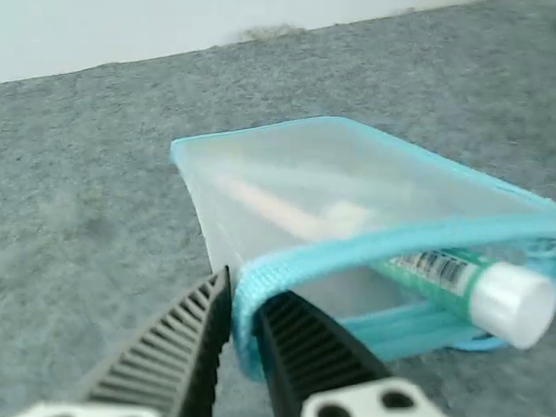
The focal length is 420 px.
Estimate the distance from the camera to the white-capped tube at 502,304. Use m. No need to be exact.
about 0.10 m
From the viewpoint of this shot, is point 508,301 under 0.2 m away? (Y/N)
Y
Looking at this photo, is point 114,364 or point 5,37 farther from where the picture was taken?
point 5,37
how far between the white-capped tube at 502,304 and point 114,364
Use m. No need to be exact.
about 0.09 m
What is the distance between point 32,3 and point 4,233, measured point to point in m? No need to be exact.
about 0.22 m
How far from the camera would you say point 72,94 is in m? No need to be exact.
about 0.39 m
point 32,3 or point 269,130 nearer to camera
point 269,130
